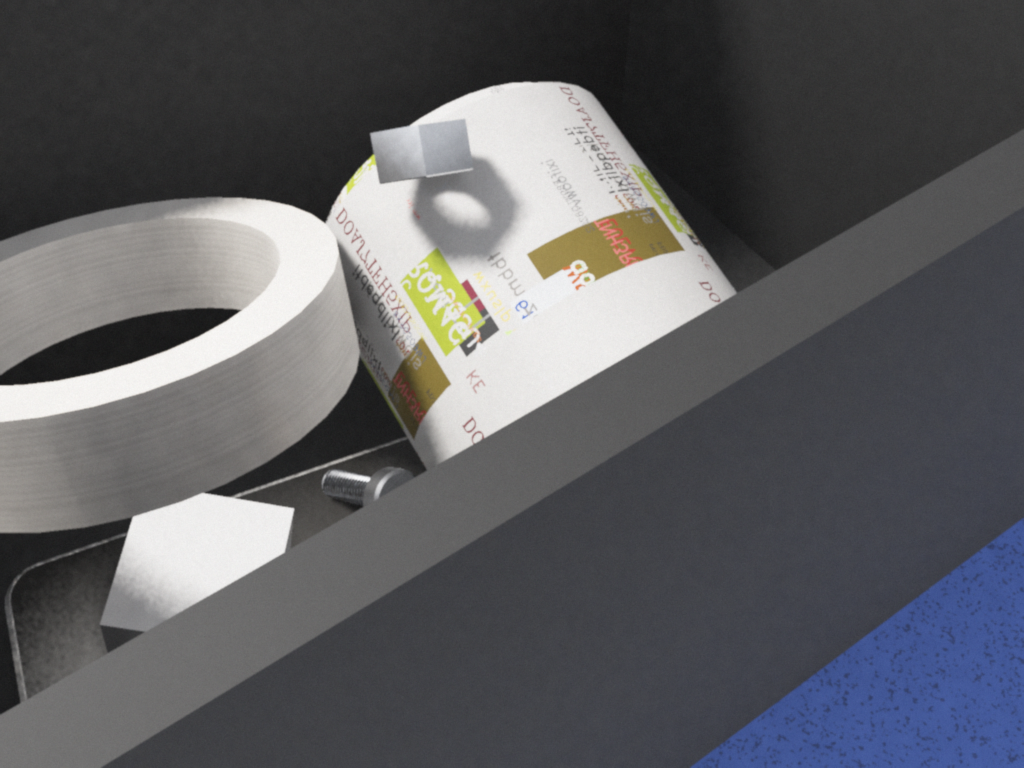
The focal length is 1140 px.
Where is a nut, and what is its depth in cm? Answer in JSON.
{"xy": [422, 151], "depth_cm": 22.2}
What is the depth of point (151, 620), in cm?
24.5
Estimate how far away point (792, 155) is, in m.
0.336
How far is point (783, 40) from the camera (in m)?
0.317
